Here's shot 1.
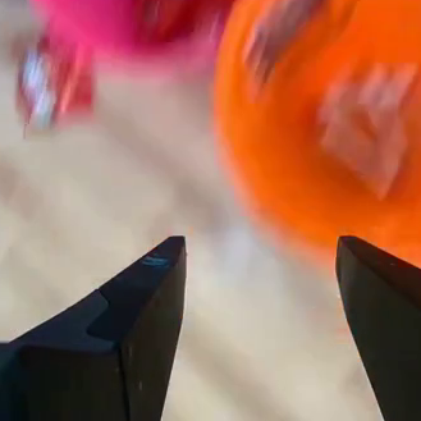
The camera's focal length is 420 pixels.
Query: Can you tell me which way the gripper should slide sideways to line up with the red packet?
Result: left
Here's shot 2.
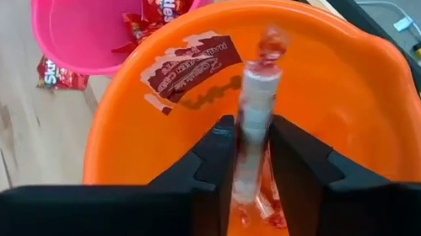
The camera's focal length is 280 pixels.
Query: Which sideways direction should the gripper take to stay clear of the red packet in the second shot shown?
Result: right
